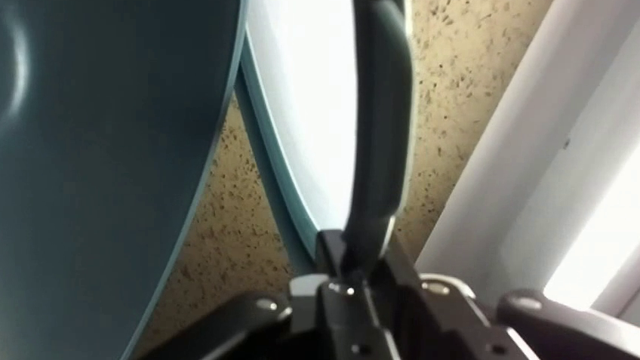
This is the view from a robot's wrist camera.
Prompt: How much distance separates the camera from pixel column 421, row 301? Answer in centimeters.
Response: 13

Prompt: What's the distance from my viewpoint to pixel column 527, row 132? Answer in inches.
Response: 14

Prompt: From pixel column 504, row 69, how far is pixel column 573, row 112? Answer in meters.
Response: 0.05

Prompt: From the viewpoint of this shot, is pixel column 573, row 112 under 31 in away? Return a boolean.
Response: true

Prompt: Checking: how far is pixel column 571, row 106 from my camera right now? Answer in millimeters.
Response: 352

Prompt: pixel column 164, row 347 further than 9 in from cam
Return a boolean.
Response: false

